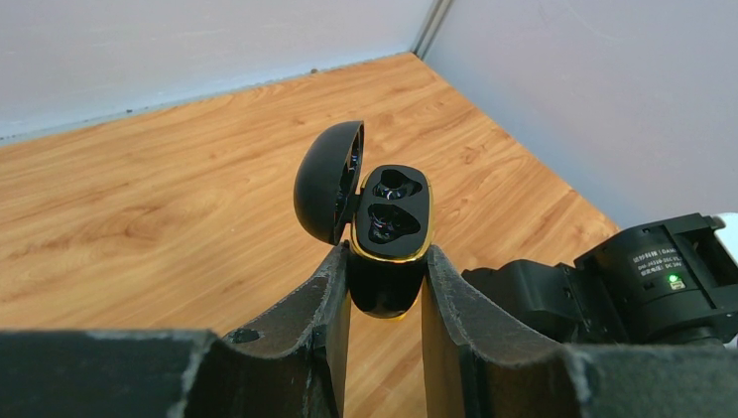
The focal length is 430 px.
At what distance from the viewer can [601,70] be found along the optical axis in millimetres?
744

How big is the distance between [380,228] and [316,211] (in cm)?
2.2

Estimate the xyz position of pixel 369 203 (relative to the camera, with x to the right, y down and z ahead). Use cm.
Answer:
(0.0, -0.2, 12.6)

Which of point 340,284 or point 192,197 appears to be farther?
point 192,197

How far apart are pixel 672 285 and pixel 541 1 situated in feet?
2.295

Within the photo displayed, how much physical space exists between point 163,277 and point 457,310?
0.402 meters

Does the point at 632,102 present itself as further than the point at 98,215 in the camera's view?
Yes

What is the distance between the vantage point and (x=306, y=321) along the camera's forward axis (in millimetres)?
85

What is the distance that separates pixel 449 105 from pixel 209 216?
0.533m

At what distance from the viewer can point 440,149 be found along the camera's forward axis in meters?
0.734

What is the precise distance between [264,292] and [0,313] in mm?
210

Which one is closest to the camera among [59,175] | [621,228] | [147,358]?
[147,358]

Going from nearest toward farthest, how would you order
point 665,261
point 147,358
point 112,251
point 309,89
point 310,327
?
point 147,358 → point 310,327 → point 665,261 → point 112,251 → point 309,89

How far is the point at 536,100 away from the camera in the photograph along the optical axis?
2.764 ft

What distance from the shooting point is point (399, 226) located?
0.123 metres

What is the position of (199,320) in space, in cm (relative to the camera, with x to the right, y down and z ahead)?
(-15.8, 10.4, 41.2)

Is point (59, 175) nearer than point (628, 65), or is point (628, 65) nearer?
point (59, 175)

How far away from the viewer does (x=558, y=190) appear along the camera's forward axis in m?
0.788

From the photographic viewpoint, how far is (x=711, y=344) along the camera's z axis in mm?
228

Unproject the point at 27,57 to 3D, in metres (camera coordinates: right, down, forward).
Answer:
(-0.334, -0.149, 0.433)

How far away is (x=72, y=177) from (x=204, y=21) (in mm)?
240

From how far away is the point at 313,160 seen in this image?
0.114 m

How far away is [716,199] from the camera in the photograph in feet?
2.299
